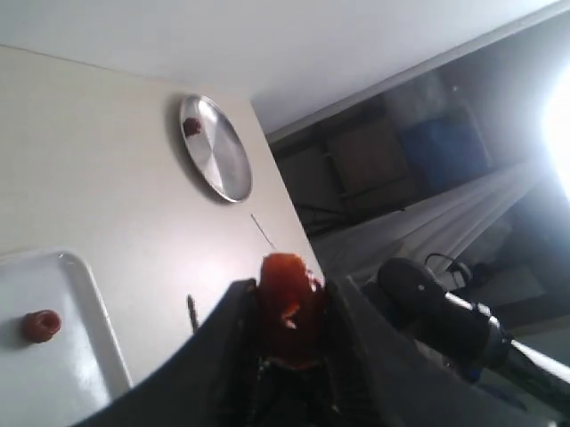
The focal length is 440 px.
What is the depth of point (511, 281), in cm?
278.9
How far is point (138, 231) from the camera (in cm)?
51.6
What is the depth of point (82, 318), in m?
0.402
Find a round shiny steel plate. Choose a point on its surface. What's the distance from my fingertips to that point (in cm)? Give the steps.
Where the fingertips would meet: pixel (289, 310), depth ≈ 12.0 cm
Round shiny steel plate: pixel (218, 160), depth ≈ 76.1 cm
Forward = object depth - fingertip depth = 76.1 - 12.0 = 64.1 cm
Right of the fingertips ≈ -11.4 cm
Down from the fingertips ≈ -9.0 cm
Distance = sqrt(forward^2 + right^2 + down^2) = sqrt(64.1^2 + (-11.4)^2 + (-9.0)^2) = 65.7 cm
